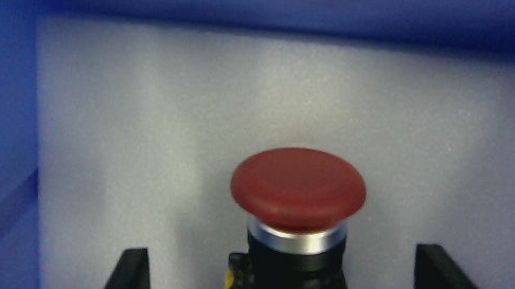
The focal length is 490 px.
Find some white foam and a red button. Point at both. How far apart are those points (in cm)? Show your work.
White foam: pixel (153, 111), depth ~ 16.2 cm
Red button: pixel (297, 188), depth ~ 14.2 cm
Difference across the image ~ 5.0 cm
Depth difference = 16.2 - 14.2 = 2.0 cm
Total distance = sqrt(difference across the image**2 + depth difference**2) = sqrt(5.0**2 + 2.0**2) = 5.4 cm
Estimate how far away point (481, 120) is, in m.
0.16
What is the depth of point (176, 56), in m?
0.16
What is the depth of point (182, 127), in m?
0.16
